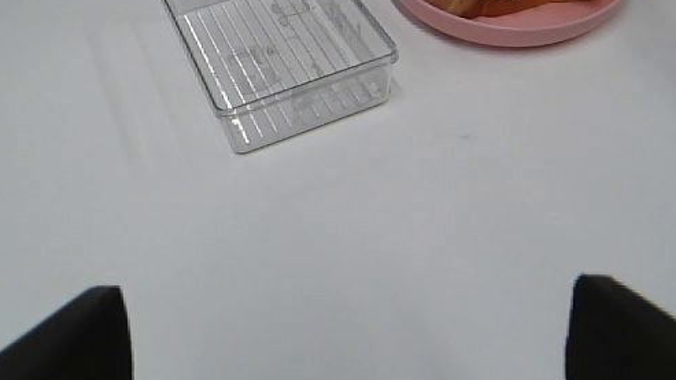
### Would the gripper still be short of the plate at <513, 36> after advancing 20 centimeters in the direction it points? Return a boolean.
True

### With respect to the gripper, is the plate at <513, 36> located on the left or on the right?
Right.

